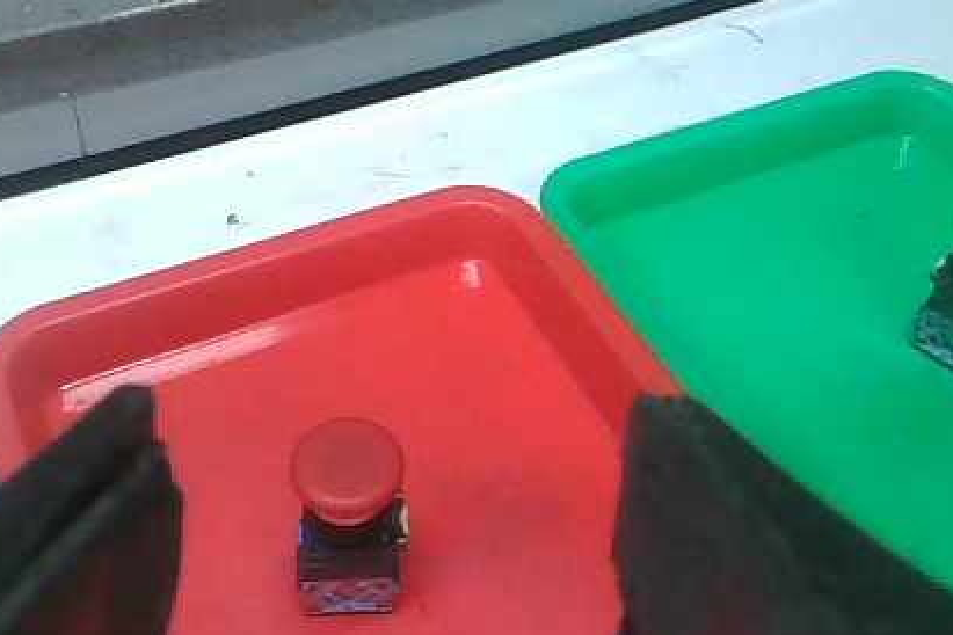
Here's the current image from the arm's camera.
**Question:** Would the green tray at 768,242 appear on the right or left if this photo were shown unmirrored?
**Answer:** right

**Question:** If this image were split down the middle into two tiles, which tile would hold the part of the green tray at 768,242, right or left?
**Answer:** right

